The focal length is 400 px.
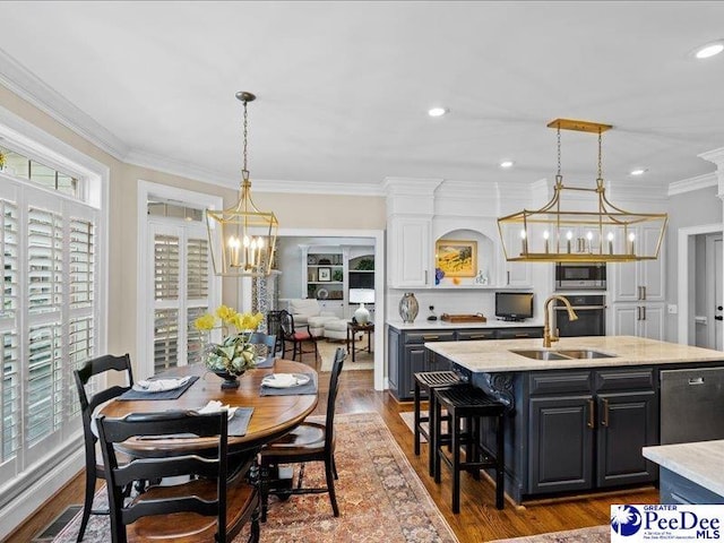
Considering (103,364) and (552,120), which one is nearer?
(103,364)

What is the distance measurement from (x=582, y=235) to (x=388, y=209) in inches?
97.6

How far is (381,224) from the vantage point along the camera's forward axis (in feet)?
17.3

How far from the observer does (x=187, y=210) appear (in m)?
4.56

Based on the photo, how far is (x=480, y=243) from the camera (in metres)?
5.56

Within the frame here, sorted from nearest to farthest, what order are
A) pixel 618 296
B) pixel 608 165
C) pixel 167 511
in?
pixel 167 511 → pixel 608 165 → pixel 618 296

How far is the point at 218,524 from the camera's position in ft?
5.13

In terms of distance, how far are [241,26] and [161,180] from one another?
8.70 ft

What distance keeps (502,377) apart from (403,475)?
42.2 inches

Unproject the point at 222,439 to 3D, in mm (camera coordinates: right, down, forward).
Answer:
(-542, 652, 1555)

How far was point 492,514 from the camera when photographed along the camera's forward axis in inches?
98.3

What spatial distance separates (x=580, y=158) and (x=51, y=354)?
489 cm

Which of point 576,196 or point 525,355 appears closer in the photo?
point 525,355

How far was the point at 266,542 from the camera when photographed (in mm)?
2215

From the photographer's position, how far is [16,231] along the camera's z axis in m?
2.46

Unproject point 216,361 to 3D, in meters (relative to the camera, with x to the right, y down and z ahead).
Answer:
(-0.87, 0.54, 2.40)

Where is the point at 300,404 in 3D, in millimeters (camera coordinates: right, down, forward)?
(-335, 722, 2178)

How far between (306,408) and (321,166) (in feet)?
9.63

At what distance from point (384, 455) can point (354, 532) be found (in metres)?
1.01

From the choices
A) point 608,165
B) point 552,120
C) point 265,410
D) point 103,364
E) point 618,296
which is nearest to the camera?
point 265,410

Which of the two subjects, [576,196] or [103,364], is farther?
[576,196]

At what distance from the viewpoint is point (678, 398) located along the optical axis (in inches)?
109

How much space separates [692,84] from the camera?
8.21ft
